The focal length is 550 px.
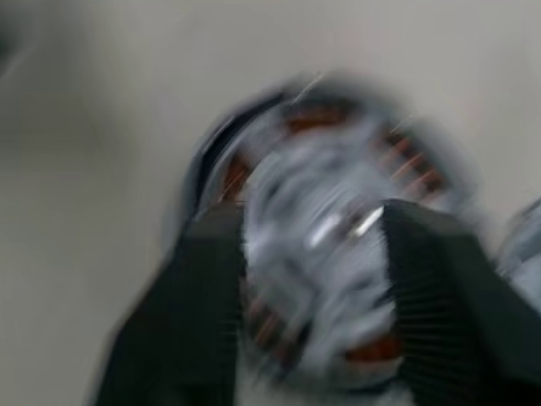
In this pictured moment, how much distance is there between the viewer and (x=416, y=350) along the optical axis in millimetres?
84

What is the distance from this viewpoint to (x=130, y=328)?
0.067 meters

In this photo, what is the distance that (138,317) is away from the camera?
68 mm

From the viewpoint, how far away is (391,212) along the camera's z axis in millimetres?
99

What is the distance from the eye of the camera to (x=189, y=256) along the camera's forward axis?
76mm

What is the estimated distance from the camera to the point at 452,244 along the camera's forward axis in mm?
77
